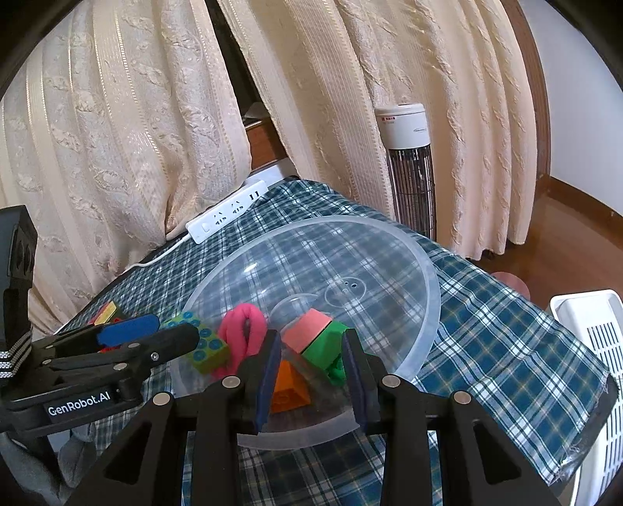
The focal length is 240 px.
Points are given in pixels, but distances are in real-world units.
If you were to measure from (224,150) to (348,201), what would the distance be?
240 millimetres

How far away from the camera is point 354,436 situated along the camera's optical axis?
11.4cm

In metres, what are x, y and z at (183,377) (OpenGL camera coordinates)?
(-0.098, -0.079, -0.150)

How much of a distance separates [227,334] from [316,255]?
0.428 ft

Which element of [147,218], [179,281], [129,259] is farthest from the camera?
[129,259]

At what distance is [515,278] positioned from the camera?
89.4cm

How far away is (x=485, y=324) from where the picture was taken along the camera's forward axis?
134mm

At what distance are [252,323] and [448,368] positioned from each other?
0.153m

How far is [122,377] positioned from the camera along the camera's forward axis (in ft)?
0.224

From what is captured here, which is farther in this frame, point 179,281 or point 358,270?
point 179,281

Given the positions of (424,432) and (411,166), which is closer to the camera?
(424,432)

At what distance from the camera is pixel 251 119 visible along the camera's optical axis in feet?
1.556

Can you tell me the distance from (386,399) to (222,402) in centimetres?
5.4

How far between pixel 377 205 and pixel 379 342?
16.64 inches

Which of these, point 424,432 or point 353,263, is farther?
point 353,263

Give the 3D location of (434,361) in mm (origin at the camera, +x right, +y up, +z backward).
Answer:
(77, -56, -132)

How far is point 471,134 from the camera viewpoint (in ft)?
1.965

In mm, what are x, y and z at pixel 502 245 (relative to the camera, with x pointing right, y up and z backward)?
(964, 143, -937)

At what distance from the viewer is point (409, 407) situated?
2.45 inches

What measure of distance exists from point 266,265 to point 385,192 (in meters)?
0.341

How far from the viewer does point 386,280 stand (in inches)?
8.02

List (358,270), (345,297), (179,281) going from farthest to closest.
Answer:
(179,281) → (358,270) → (345,297)

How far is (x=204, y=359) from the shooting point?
15.9 cm
